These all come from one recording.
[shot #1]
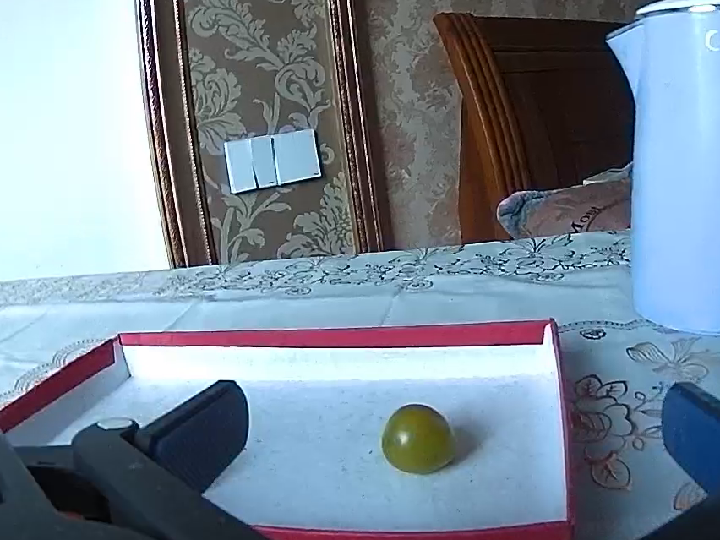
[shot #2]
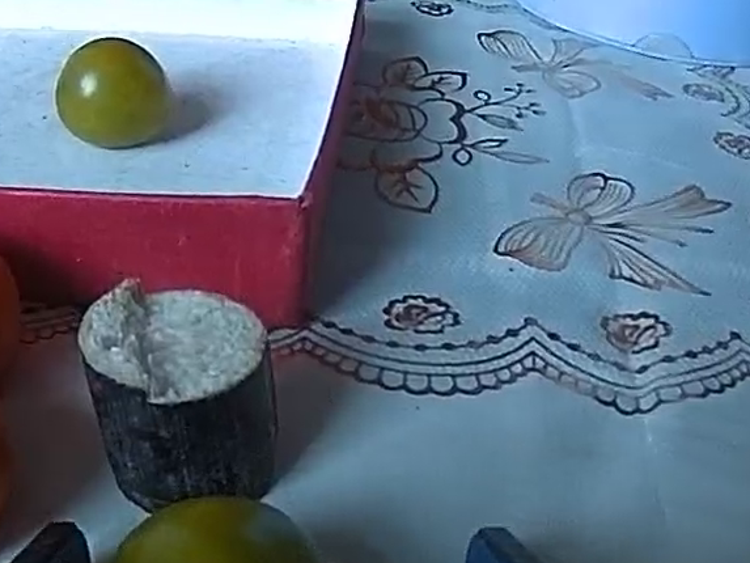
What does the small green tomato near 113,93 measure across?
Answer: Approximately 3.5 centimetres
